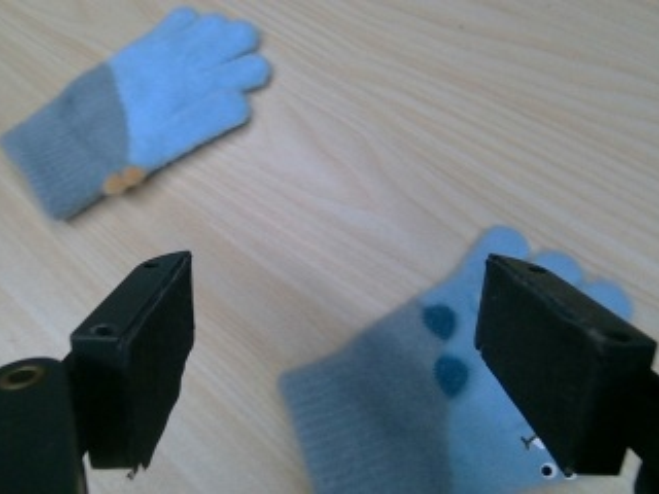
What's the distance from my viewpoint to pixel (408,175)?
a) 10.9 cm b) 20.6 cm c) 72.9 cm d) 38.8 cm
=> b)
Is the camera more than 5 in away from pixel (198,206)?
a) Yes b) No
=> a)
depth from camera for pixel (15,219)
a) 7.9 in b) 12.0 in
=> a)
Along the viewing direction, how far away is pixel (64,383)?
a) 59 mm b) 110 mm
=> a)
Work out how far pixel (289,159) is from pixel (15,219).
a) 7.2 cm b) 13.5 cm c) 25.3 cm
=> b)
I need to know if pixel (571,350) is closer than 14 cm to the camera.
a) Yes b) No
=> a)
